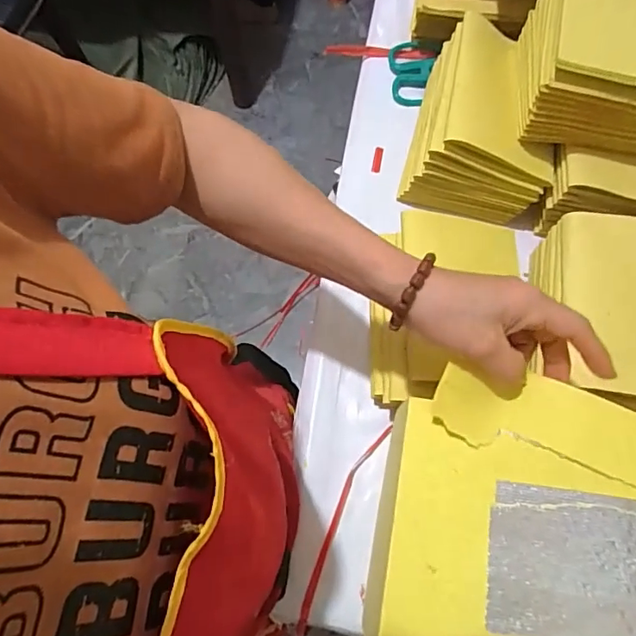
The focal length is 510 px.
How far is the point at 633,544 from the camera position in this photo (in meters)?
0.295

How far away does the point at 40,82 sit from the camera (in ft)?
0.766

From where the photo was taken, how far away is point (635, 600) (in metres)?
0.285

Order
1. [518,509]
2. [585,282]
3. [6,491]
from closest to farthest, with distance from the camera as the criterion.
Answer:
[6,491] < [518,509] < [585,282]

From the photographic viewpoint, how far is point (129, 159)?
0.275 meters

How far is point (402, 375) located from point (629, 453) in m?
0.168

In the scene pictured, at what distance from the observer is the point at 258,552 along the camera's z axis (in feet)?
0.883

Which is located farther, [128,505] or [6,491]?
[128,505]

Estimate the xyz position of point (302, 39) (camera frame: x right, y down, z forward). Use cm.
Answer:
(-5.2, -102.1, 184.0)

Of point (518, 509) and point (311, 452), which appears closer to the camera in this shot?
point (518, 509)

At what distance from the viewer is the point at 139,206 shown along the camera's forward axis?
31.2 cm

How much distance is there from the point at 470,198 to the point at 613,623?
14.61 inches

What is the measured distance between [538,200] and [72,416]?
0.457 metres

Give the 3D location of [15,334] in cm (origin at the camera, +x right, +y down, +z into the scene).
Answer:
(-10.1, 0.5, 17.4)

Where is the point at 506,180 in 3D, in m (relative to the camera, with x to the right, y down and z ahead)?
(0.180, -0.132, 0.475)

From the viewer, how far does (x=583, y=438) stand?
1.025 ft

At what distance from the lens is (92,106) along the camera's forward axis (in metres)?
0.262

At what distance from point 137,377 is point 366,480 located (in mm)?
310

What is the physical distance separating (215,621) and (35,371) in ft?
0.509

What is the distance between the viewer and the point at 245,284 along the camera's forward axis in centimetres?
152.0

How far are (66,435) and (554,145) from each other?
46.9cm

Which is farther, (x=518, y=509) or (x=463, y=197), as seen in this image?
(x=463, y=197)

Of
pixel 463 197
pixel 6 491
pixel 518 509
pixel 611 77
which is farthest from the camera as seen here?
pixel 463 197
